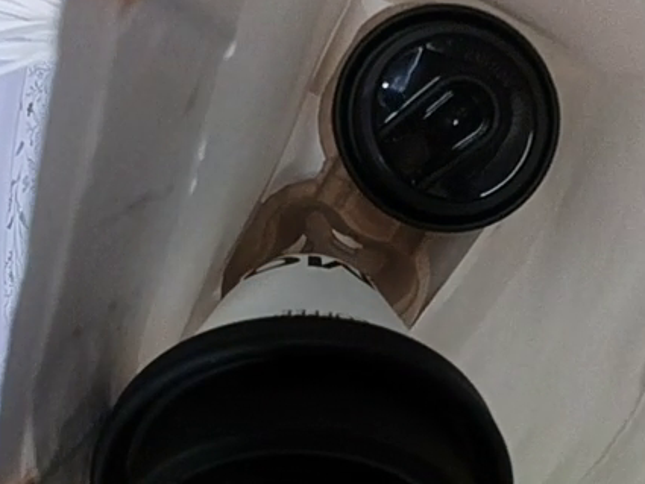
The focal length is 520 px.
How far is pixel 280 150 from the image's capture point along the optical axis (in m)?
0.25

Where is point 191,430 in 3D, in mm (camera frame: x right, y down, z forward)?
(-20, 29, 76)

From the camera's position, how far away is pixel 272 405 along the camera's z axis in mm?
77

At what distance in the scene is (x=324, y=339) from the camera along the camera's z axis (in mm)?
83

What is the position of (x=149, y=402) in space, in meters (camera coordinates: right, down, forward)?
(-0.030, 0.028, 0.083)

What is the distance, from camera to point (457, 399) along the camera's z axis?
0.08 meters

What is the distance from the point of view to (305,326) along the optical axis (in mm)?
85

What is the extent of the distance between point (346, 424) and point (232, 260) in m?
0.19

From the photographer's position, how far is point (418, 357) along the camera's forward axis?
0.09 m

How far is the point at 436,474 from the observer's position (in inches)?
2.90

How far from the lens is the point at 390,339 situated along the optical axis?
8.6 centimetres

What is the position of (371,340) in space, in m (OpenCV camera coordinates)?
(0.008, 0.016, 0.084)

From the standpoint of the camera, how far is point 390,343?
0.09 meters
